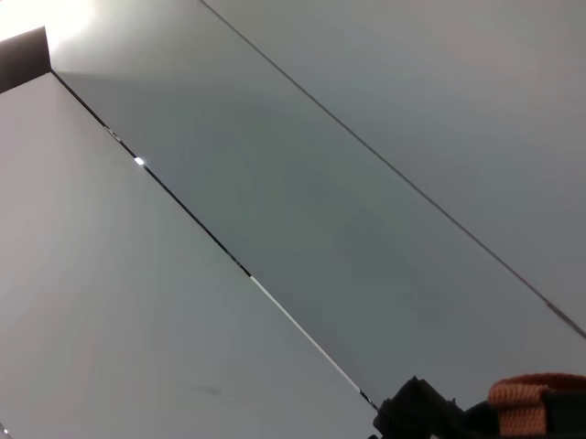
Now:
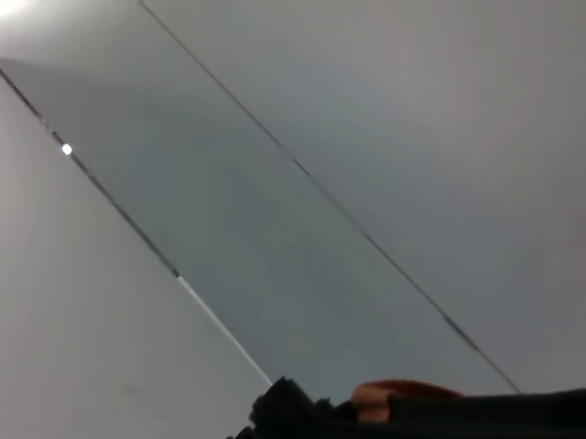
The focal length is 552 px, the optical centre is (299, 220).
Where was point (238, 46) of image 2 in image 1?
[302, 29]
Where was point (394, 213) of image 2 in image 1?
[484, 191]
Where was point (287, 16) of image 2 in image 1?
out of view
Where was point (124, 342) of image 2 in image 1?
[202, 345]
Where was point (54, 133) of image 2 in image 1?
[121, 142]
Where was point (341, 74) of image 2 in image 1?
[417, 44]
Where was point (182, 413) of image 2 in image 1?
[266, 416]
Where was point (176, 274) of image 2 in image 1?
[248, 274]
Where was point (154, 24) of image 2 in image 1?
[213, 18]
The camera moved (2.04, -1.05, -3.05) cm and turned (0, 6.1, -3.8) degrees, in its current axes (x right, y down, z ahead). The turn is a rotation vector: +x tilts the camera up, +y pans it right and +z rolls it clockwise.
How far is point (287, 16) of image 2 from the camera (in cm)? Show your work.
Match in image 1: out of view, so can't triangulate
Depth by eye ≈ 53.4 cm
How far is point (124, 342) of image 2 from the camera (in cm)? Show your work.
Match in image 1: (202, 345)
Lens distortion: small
With the camera's turn undone = (202, 345) rotated by (0, -6.1, 3.8) degrees = (132, 339)
Shift in x = 132 − 124 = 8 px, too small to triangulate
Depth by eye ≈ 86.4 cm
